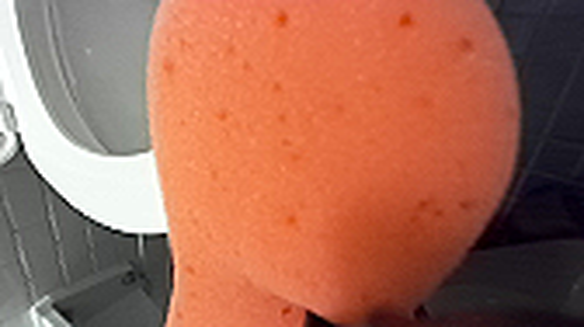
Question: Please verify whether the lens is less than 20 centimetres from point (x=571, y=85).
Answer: Nope

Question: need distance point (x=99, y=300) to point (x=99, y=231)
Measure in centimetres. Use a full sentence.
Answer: The distance of point (x=99, y=300) from point (x=99, y=231) is about 23.1 centimetres.

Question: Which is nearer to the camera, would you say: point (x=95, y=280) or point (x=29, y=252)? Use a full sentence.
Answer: Of point (x=95, y=280) and point (x=29, y=252), nearest the camera position is point (x=29, y=252).

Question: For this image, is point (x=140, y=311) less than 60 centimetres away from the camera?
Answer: Nope

